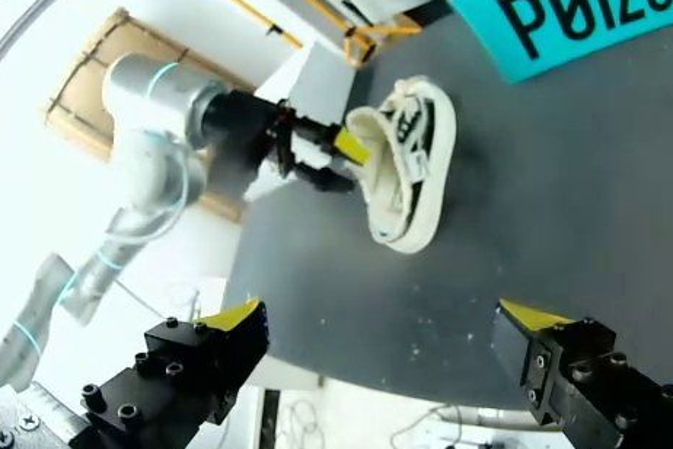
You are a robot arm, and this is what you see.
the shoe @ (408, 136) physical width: 12.5cm
